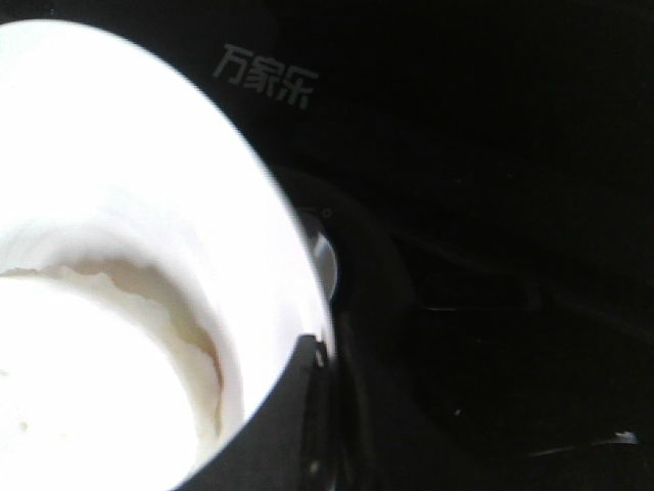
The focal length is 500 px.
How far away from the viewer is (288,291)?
0.433 ft

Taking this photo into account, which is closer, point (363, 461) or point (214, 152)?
point (363, 461)

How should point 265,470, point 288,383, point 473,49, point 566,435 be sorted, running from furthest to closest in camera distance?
point 473,49 > point 566,435 > point 288,383 > point 265,470

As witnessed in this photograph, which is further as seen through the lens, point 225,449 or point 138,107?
point 138,107

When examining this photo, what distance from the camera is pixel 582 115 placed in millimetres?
168

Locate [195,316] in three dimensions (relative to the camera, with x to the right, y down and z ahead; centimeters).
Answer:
(-3.7, 2.4, 14.6)

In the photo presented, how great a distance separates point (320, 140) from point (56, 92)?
3.48 inches

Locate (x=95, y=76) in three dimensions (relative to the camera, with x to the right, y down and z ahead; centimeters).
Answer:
(-6.2, -4.3, 13.8)

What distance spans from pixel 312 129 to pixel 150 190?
0.071m

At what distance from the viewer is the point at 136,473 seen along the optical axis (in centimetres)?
13.9

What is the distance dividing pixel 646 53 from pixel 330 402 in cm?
15.4

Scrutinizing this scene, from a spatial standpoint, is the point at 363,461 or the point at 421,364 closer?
the point at 363,461

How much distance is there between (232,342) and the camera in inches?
5.67

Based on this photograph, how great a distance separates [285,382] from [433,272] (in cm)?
9.8

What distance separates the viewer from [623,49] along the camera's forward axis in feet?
0.546

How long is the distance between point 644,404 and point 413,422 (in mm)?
116

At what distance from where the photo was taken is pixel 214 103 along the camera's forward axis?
0.648ft

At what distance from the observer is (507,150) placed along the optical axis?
173 millimetres

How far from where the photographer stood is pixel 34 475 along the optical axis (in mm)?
142

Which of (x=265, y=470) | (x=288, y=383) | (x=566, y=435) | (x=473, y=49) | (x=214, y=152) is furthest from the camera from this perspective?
(x=473, y=49)

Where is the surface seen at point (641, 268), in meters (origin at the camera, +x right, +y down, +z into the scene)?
(0.099, 0.011, 0.158)

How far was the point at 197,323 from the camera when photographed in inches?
5.74

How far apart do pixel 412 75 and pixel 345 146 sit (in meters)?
0.035
